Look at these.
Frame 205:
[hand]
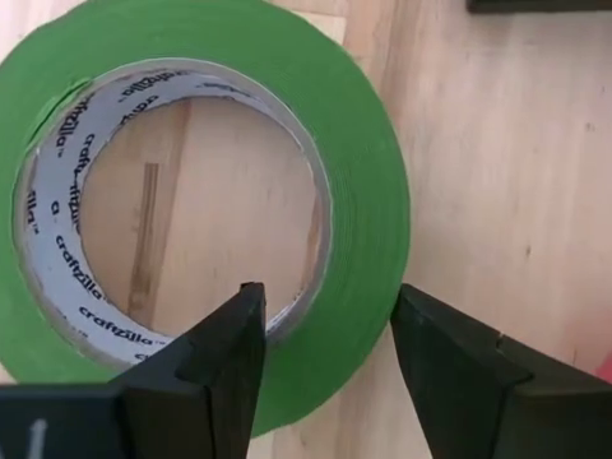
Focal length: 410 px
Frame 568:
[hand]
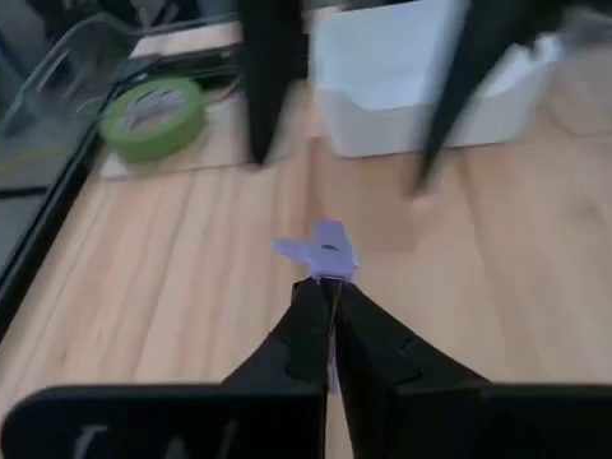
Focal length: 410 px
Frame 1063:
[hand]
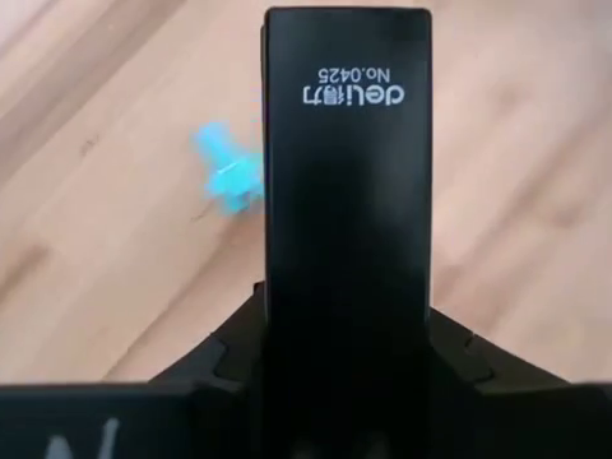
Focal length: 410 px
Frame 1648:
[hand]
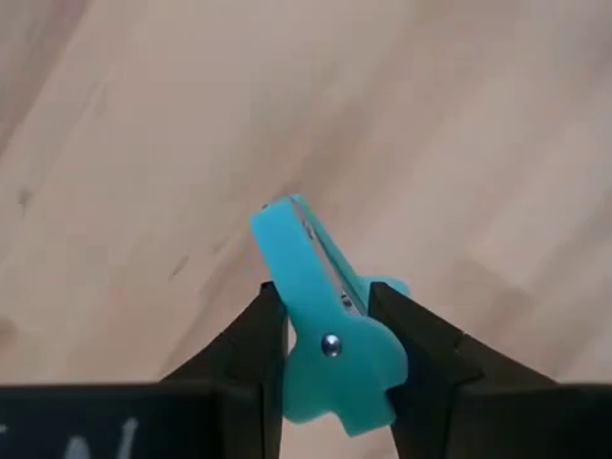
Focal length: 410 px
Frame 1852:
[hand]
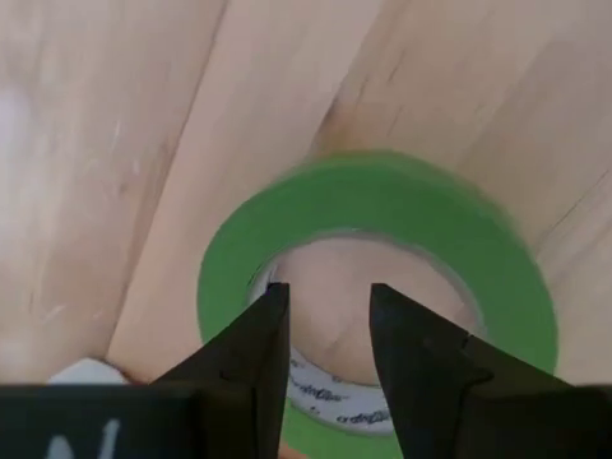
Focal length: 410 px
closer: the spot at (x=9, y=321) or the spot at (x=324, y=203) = spot at (x=324, y=203)
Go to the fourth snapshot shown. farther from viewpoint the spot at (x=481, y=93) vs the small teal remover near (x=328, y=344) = spot at (x=481, y=93)
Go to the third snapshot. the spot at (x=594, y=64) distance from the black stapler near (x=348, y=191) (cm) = 32.3
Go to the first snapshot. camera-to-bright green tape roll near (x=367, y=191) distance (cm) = 9.7
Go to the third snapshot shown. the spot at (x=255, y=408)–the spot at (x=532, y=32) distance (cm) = 32.3
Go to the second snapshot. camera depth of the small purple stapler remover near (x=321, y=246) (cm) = 11.7
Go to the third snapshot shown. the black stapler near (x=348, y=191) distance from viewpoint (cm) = 7.2
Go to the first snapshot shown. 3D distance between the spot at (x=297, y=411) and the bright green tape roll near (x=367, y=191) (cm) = 5.6
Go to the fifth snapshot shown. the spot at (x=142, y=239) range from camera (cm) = 18.4
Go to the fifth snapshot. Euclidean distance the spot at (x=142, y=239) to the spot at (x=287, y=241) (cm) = 8.7
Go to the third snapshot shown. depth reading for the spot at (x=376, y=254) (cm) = 7.4
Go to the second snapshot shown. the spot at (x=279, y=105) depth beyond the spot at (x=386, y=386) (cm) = 7.2
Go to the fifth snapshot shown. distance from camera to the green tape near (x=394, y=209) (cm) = 11.8
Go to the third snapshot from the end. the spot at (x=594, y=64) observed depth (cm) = 30.0
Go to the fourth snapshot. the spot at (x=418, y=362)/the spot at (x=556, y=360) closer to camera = spot at (x=418, y=362)
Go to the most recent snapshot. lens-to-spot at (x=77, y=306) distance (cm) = 21.3
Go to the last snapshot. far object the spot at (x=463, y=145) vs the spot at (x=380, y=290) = spot at (x=463, y=145)
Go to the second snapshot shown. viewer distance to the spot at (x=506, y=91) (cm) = 33.7
